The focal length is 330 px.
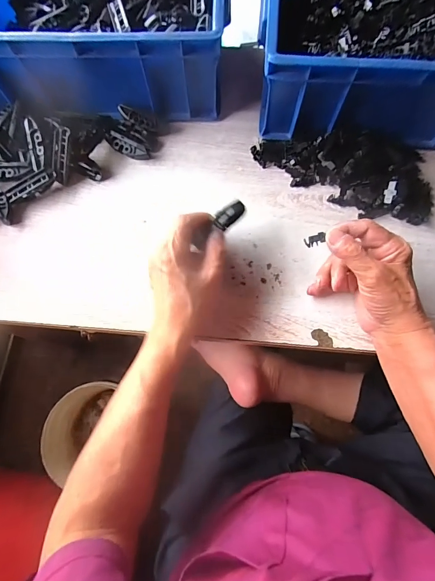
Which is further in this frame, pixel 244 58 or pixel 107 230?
pixel 244 58

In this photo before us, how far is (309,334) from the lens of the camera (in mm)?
396

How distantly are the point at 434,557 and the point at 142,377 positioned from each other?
29.4cm

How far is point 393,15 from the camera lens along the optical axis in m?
0.432

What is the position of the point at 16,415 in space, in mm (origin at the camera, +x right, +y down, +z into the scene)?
(-681, 425, 1133)

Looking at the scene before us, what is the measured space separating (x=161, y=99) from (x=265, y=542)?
52.9 centimetres

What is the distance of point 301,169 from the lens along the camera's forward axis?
0.457m

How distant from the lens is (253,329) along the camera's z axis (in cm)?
39.8

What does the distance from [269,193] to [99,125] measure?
0.247 metres

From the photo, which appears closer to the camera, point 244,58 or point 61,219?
point 61,219

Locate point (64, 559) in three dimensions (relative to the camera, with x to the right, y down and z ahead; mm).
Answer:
(-130, 228, 283)

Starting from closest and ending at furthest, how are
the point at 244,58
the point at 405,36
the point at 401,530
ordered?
the point at 401,530
the point at 405,36
the point at 244,58

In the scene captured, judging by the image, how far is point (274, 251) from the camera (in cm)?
42.7

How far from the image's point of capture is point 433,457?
327 mm

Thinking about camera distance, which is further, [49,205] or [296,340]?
[49,205]

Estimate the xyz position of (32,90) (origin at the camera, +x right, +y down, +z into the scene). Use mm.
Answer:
(-241, -260, 434)

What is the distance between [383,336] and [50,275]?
0.405 meters

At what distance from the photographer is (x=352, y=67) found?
35.4cm

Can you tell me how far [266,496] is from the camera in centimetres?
38.2

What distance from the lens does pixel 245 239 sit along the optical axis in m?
0.430

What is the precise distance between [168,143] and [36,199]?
0.197m

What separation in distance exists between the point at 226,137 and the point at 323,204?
6.68 inches

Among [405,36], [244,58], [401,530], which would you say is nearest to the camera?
[401,530]
